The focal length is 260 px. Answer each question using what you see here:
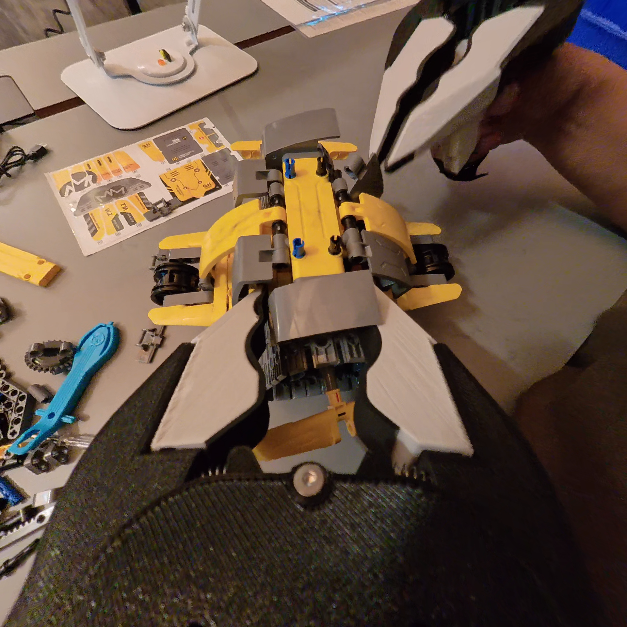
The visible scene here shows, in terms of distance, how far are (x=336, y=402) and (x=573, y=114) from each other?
11.61 inches

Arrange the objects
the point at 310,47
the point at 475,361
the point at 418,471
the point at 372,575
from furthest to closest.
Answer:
1. the point at 310,47
2. the point at 475,361
3. the point at 418,471
4. the point at 372,575

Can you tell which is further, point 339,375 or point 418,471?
point 339,375

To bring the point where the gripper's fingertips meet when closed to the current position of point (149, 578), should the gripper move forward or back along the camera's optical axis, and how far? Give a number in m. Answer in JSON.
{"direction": "back", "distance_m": 0.112}

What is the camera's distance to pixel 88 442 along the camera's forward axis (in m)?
0.186

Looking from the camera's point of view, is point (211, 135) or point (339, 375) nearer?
point (339, 375)

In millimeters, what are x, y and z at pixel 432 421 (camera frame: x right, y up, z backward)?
(31, -28, -68)

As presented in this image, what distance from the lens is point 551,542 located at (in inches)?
1.86

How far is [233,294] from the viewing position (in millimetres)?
117

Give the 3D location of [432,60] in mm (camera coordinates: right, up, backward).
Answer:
(68, 144, -150)

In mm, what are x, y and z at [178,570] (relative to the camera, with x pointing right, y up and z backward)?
(-21, -40, -41)

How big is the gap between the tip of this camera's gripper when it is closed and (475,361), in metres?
0.170

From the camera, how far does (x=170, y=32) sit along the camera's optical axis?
0.398 metres

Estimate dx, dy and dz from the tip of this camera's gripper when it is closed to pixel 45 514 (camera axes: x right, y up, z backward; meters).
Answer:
(-0.171, -0.143, -0.015)

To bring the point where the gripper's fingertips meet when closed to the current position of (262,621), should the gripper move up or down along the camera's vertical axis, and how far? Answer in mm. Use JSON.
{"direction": "down", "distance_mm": 58}

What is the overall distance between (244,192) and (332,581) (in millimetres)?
141

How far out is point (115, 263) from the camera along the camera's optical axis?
0.249 m

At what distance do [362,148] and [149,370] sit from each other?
0.337m

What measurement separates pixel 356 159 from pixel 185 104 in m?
0.326

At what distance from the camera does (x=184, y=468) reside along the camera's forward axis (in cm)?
5.7

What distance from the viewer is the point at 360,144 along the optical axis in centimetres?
33.0

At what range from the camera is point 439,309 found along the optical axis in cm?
24.8

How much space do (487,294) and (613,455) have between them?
0.497 ft

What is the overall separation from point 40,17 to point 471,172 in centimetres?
309.2

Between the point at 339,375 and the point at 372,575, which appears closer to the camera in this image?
the point at 372,575

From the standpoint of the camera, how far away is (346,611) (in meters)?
0.038

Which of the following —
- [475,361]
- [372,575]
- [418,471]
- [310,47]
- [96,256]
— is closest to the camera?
[372,575]
